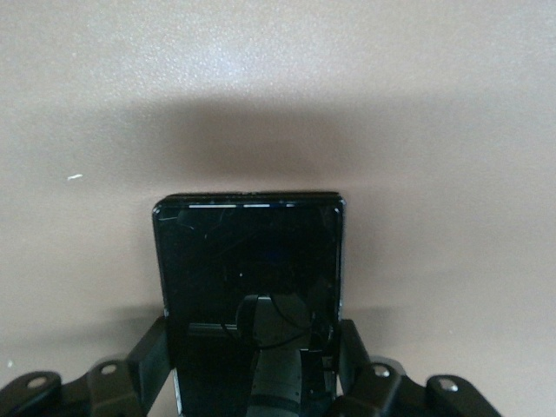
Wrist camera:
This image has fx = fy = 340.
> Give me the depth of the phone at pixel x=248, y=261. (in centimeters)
~12.8 cm
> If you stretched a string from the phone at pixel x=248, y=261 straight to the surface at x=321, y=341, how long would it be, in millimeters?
~45 mm
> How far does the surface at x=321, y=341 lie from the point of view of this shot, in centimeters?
~13.6 cm
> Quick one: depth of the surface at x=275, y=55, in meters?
~0.117 m
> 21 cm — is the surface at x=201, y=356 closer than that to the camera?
yes
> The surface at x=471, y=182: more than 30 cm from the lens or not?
no
